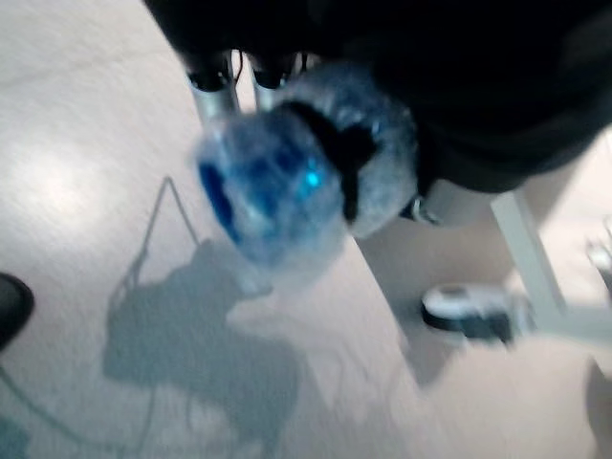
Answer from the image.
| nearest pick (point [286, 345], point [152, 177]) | point [152, 177] |
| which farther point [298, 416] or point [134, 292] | point [298, 416] |
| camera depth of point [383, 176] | 8.2 cm |
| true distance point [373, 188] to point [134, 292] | 34.4 cm |
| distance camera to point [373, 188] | 8.3 cm |
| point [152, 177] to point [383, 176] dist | 35.5 cm |
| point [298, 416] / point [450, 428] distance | 33.3 cm |
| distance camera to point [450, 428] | 56.4 cm |
